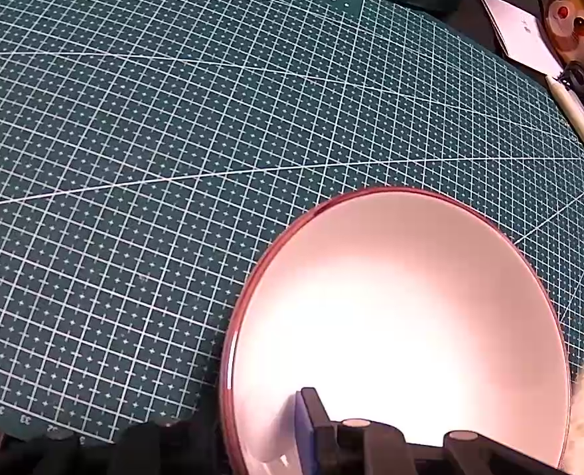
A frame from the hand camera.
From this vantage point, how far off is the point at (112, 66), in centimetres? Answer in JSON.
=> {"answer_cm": 19.2}
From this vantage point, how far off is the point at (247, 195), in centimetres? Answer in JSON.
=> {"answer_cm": 19.3}
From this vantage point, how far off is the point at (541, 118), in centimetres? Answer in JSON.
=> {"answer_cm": 29.4}
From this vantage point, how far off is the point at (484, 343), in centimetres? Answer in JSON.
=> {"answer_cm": 16.6}
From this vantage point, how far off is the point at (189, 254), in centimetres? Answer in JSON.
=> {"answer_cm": 17.6}
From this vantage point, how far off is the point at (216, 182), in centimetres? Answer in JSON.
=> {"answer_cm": 19.1}
